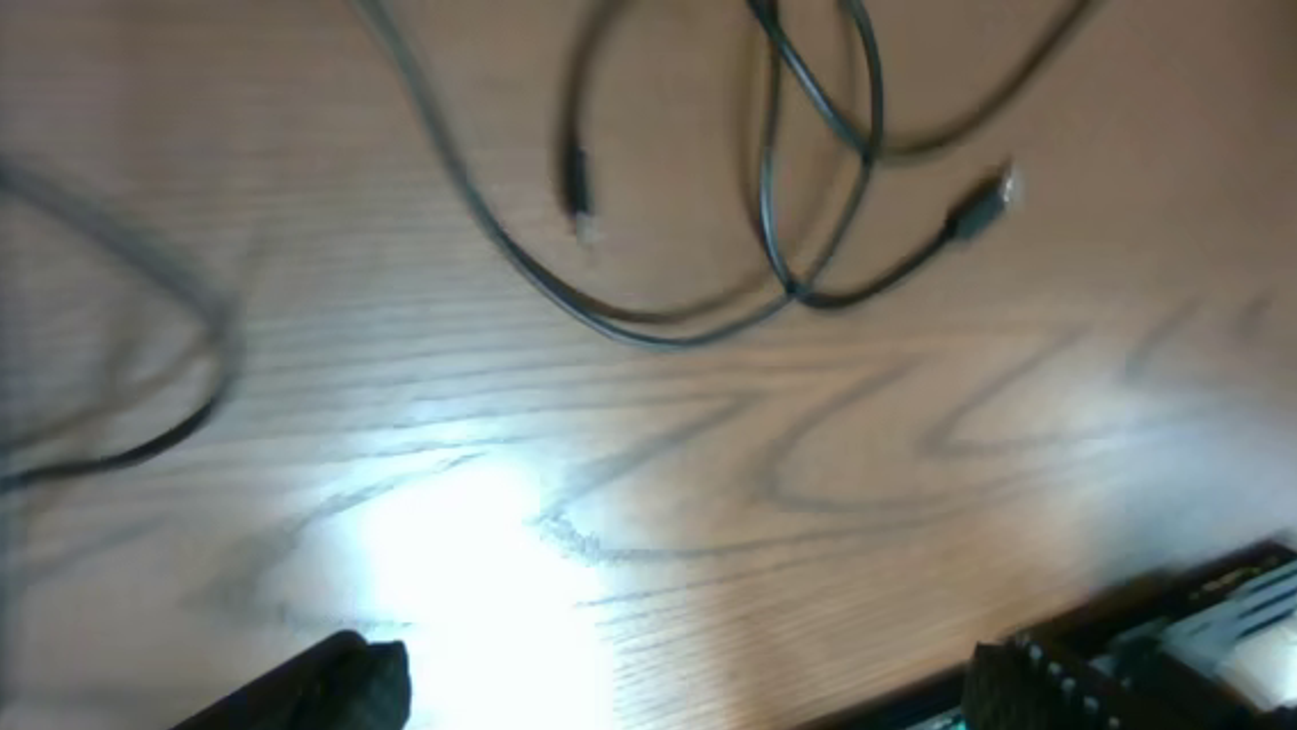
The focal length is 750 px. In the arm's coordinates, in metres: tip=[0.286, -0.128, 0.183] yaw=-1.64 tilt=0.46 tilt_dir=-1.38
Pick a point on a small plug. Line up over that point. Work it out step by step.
Small plug: at (993, 193)
Where the gripper would land: (453, 343)
Error right in the picture ≈ 0.232 m
Error up in the picture ≈ 0.047 m
Picture right, in the arm's axes = (cos(yaw), sin(yaw)) = (cos(-1.64), sin(-1.64)) = (-0.069, -0.998)
Picture up, in the arm's axes = (-sin(yaw), cos(yaw)) = (0.998, -0.069)
Move = error right × picture right + error up × picture up = 0.232 × (-0.069, -0.998) + 0.047 × (0.998, -0.069) = (0.031, -0.235) m
Goal = tip + move = (0.286, -0.128) + (0.031, -0.235) = (0.317, -0.363) m
Distance to move = √(0.031² + (-0.235)²) = 0.237 m
Already lined up (within 0.02 m)? 0.237 ≥ 0.02, so no
